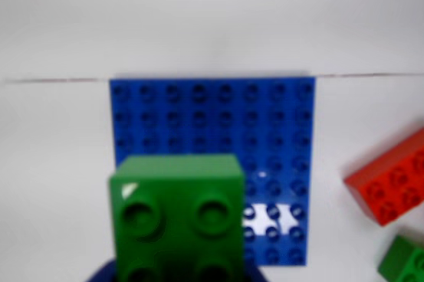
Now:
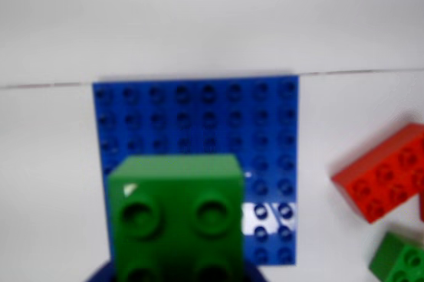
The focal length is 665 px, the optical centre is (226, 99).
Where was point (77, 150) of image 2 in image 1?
[92, 146]
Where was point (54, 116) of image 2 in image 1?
[70, 112]
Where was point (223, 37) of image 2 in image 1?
[241, 37]
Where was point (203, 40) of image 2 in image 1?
[221, 40]
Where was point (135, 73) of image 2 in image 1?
[152, 71]
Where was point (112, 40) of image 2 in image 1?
[130, 37]
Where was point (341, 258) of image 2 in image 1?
[351, 260]
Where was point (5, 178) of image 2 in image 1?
[18, 173]
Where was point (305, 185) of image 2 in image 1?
[318, 187]
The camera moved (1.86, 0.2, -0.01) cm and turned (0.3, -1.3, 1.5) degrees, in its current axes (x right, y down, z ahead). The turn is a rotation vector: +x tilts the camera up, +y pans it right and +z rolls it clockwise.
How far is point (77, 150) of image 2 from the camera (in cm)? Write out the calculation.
Match in image 1: (92, 146)
Lens distortion: small
Without the rotation = (92, 146) rotated by (-0.3, 1.3, -1.5) degrees = (109, 153)
Parallax in x = 109 - 77 = 32 px
Pixels from centre = 109 - 226 = -117 px
Depth = (focal length × move right - pixels from centre × move ahead) / parallax = (665 × 1.86 - (-117) × (-0.01)) / 32 = (1236.9 - 1.17) / 32 = 1235.73 / 32 = 38.6 cm
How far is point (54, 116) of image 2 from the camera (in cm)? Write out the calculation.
Match in image 1: (70, 112)
Lens distortion: small
Without the rotation = (70, 112) rotated by (-0.3, 1.3, -1.5) degrees = (86, 119)
Parallax in x = 86 - 54 = 32 px
Pixels from centre = 86 - 226 = -140 px
Depth = (focal length × move right - pixels from centre × move ahead) / parallax = (665 × 1.86 - (-140) × (-0.01)) / 32 = (1236.9 - 1.4) / 32 = 1235.5 / 32 = 38.6 cm
